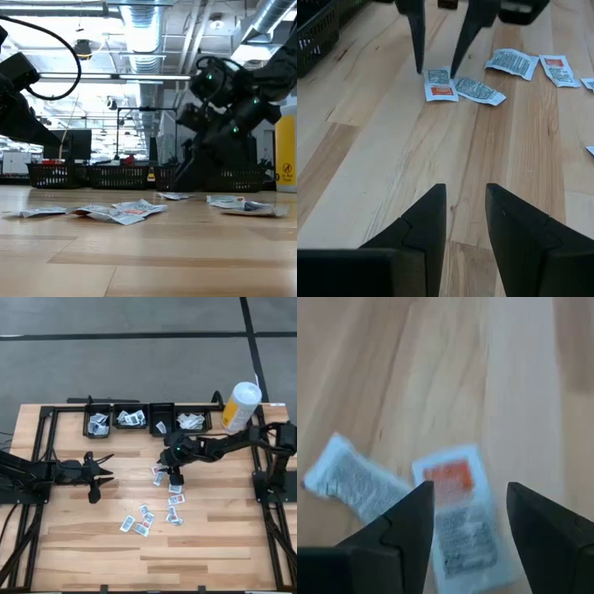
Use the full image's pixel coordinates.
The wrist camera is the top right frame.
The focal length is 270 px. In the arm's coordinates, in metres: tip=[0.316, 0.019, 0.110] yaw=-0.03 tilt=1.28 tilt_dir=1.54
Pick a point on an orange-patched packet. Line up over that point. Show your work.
Orange-patched packet: at (440, 84)
Spot straight below the gripper: (459, 290)
Error right in the picture ≈ -0.013 m
Error up in the picture ≈ 0.199 m
Picture right, in the arm's axes = (cos(yaw), sin(yaw)) = (cos(-0.03), sin(-0.03)) = (1.000, -0.030)
Picture up, in the arm's axes = (-sin(yaw), cos(yaw)) = (0.030, 1.000)
Move = error right × picture right + error up × picture up = -0.013 × (1.000, -0.030) + 0.199 × (0.030, 1.000) = (-0.007, 0.199) m
New position = tip + move = (0.316, 0.019) + (-0.007, 0.199) = (0.309, 0.218) m
Length of the move = √((-0.007)² + 0.199²) = 0.199 m
Lined up before moving (within 0.02 m)? 0.199 ≥ 0.02, so no
